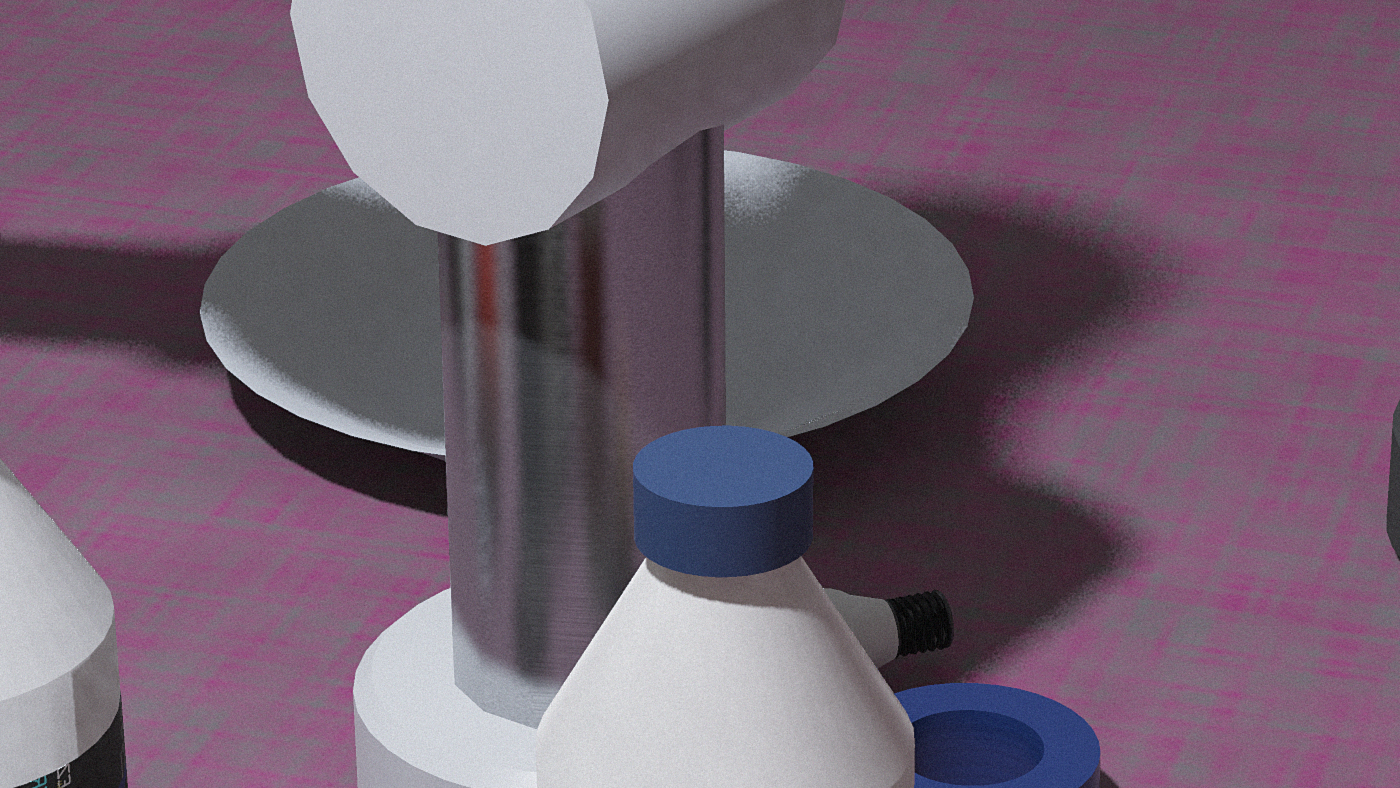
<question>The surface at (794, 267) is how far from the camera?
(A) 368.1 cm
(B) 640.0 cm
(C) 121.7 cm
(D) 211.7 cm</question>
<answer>C</answer>
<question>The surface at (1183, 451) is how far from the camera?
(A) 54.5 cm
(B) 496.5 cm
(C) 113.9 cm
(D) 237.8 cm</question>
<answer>C</answer>
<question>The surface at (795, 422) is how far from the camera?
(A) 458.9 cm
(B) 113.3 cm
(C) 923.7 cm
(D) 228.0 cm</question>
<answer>B</answer>
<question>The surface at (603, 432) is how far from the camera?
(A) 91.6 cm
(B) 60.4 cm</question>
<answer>A</answer>
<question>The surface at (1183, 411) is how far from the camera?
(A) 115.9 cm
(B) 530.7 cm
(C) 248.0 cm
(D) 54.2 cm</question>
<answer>A</answer>
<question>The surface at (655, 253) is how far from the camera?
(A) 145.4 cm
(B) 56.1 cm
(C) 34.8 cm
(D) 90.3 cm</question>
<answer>D</answer>
